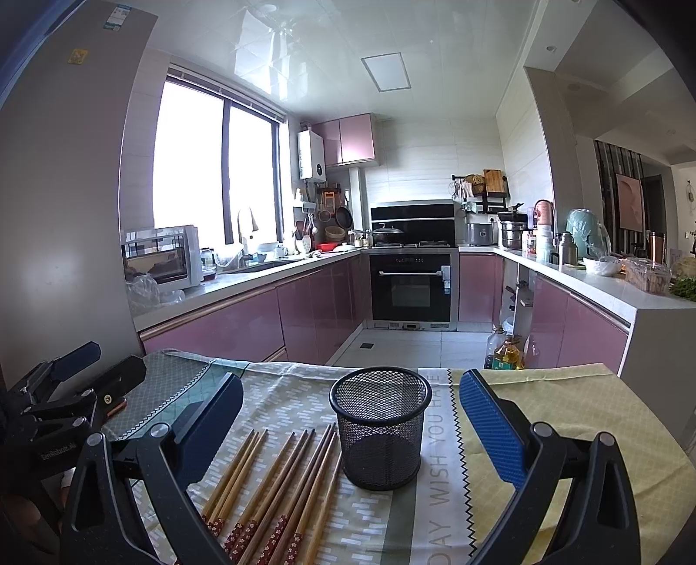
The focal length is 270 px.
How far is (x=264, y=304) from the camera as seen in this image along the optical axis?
113.6cm

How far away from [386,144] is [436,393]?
2.926 metres

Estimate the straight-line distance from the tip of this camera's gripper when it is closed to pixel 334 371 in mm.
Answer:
293

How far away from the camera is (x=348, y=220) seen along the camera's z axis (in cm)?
288.7

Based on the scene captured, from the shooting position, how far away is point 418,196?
2639 millimetres

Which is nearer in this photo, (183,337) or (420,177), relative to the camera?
(183,337)

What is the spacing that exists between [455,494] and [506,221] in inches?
82.91

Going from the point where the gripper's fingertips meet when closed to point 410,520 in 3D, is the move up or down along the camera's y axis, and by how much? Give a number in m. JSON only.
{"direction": "down", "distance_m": 0.151}

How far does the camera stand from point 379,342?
2.278m

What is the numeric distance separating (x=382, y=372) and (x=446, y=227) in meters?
2.579

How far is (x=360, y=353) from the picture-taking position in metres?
2.098

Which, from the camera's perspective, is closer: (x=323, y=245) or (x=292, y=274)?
(x=292, y=274)

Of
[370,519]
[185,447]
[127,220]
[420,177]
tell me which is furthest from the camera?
[420,177]

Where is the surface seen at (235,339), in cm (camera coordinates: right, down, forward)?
(-43.4, 14.7, 95.2)

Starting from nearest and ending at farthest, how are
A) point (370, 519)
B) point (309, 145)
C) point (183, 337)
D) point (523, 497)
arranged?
point (523, 497)
point (370, 519)
point (183, 337)
point (309, 145)

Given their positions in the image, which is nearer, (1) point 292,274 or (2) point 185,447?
(2) point 185,447

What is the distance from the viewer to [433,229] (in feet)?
8.359

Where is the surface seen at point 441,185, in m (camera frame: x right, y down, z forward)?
(0.978, -1.220, 2.530)

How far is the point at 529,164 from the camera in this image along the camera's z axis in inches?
61.20

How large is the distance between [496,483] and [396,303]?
231.6 cm

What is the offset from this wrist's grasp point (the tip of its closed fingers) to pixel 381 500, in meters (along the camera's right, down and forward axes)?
(0.028, 0.146, 0.065)

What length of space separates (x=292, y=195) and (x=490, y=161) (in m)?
2.100

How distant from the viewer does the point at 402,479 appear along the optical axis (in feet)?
0.681

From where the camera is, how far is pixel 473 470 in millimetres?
209

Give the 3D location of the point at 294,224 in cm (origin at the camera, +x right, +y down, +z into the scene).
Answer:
(-51.0, -70.9, 236.6)

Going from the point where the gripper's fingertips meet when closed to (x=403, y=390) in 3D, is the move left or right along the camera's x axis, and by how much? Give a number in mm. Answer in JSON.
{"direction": "right", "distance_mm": 50}

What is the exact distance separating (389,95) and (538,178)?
149.3cm
